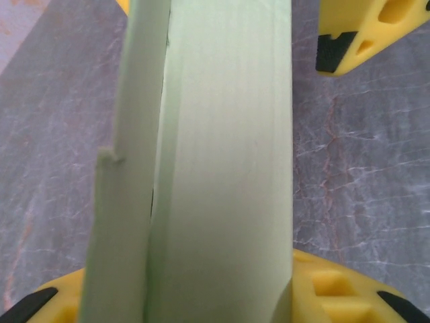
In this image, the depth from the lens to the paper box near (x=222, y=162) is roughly 0.062 m.
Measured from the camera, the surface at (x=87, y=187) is 0.238 m away.
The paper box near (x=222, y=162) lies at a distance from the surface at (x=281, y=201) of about 0.017 m.
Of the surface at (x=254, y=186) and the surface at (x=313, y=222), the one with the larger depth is the surface at (x=313, y=222).
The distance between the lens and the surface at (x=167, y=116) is 0.064 m.
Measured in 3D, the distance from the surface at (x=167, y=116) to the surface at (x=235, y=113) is 0.017 m.
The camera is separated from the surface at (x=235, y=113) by 0.065 m.
